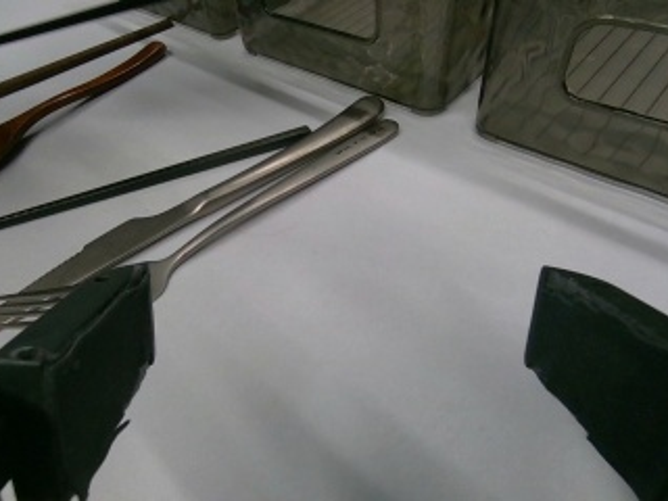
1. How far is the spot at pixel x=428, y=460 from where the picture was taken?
Approx. 5.2 in.
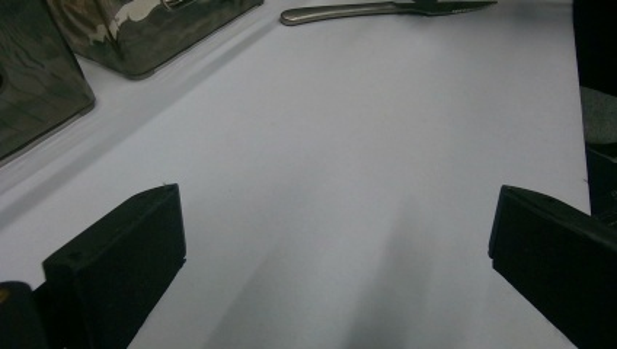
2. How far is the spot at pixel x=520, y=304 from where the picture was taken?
Approx. 5.2 in.
